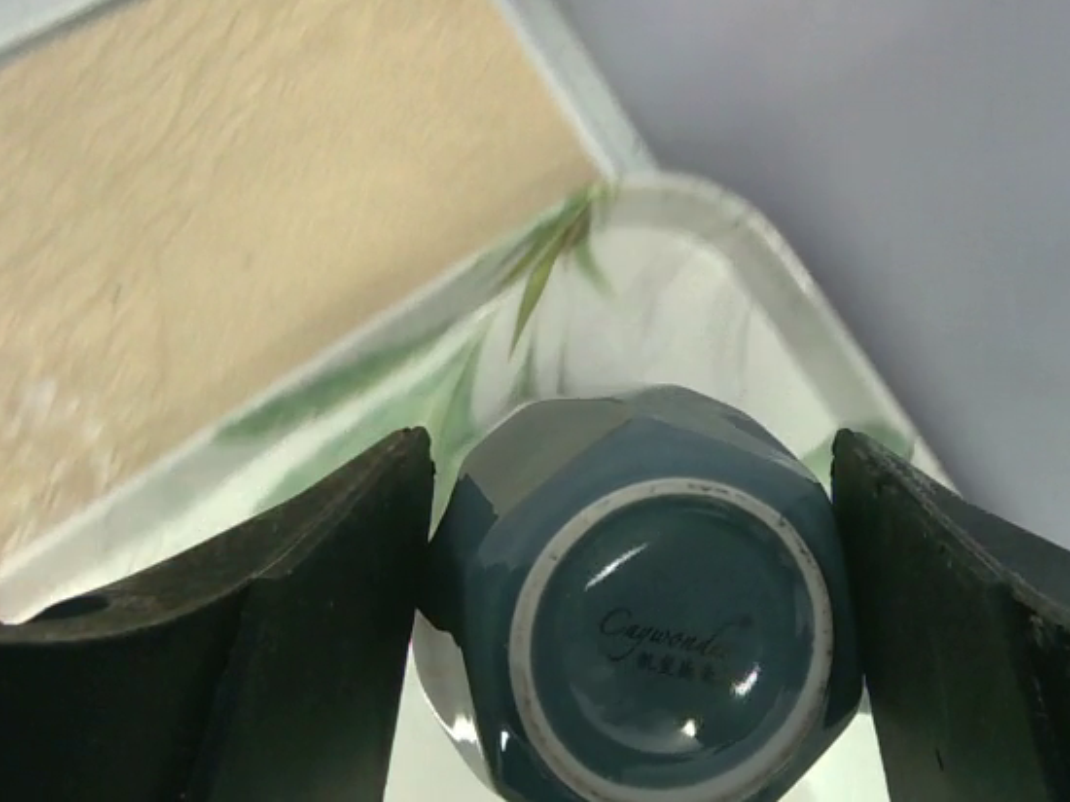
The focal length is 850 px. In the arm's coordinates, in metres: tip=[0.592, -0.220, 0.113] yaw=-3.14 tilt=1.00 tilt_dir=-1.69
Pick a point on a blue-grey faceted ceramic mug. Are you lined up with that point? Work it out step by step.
Blue-grey faceted ceramic mug: pixel (648, 618)
Spot straight below the gripper: (631, 496)
Error right in the image ≈ -0.005 m, after correcting for the viewing angle (in raw pixels, the point is right of the landing spot)
Error up in the image ≈ -0.014 m
Image right, in the arm's axes = (cos(yaw), sin(yaw)) = (cos(-3.14), sin(-3.14)) = (-1.000, -0.002)
Image up, in the arm's axes = (-sin(yaw), cos(yaw)) = (0.002, -1.000)
Move = error right × image right + error up × image up = -0.005 × (-1.000, -0.002) + (-0.014) × (0.002, -1.000) = (0.005, 0.014) m
Goal = tip + move = (0.592, -0.220) + (0.005, 0.014) = (0.597, -0.206) m
Distance to move = √(0.005² + 0.014²) = 0.015 m
Lined up (within 0.02 m)? 0.015 < 0.02, so yes
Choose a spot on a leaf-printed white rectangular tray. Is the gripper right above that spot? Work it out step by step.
Leaf-printed white rectangular tray: pixel (716, 248)
Spot straight below the gripper: (631, 496)
Error right in the image ≈ 0.037 m
Error up in the image ≈ 0.069 m
Image right, in the arm's axes = (cos(yaw), sin(yaw)) = (cos(-3.14), sin(-3.14)) = (-1.000, -0.002)
Image up, in the arm's axes = (-sin(yaw), cos(yaw)) = (0.002, -1.000)
Move = error right × image right + error up × image up = 0.037 × (-1.000, -0.002) + 0.069 × (0.002, -1.000) = (-0.037, -0.069) m
Goal = tip + move = (0.592, -0.220) + (-0.037, -0.069) = (0.555, -0.289) m
Distance to move = √((-0.037)² + (-0.069)²) = 0.078 m
Lined up (within 0.02 m)? 0.078 ≥ 0.02, so no
